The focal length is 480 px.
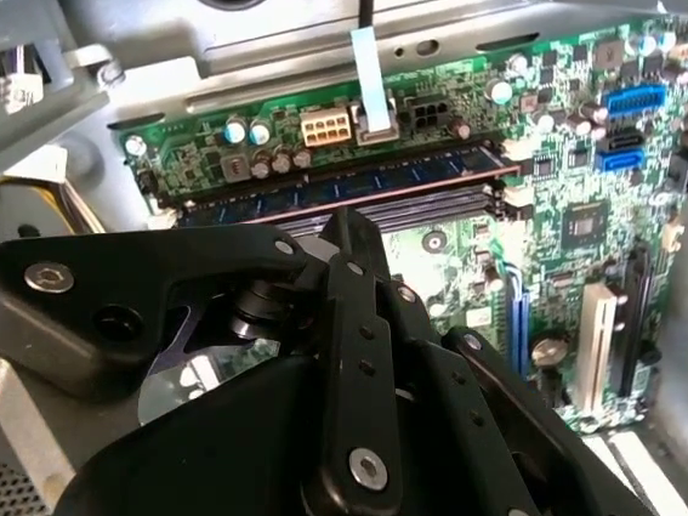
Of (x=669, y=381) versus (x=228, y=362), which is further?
(x=669, y=381)

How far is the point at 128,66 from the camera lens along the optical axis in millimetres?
193

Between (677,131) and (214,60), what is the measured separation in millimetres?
202

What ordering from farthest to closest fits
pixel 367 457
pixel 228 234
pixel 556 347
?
pixel 556 347, pixel 228 234, pixel 367 457

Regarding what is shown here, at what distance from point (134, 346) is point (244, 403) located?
18 millimetres

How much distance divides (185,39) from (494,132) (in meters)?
0.134

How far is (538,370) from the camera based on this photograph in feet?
0.919

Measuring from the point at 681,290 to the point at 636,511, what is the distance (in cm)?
21.0

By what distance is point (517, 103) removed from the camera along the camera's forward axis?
19.9 cm

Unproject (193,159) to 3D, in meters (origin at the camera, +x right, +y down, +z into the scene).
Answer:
(-0.064, -0.042, 0.202)

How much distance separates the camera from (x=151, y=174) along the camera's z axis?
7.93 inches

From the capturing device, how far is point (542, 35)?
0.195 m

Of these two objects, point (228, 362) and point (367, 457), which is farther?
point (228, 362)

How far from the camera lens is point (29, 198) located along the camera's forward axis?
215 mm

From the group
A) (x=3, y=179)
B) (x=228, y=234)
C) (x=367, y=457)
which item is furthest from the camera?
(x=3, y=179)

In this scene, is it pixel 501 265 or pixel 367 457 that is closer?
pixel 367 457

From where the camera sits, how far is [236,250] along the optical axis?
101 millimetres

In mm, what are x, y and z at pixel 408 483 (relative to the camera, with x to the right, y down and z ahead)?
(10, 34, 72)

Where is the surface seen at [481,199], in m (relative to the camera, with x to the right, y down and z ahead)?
(0.061, -0.026, 0.214)

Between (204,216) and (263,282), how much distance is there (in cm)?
9.5

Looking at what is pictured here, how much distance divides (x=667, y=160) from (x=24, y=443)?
254 millimetres

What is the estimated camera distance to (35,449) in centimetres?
6.1

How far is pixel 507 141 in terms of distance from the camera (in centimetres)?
19.2
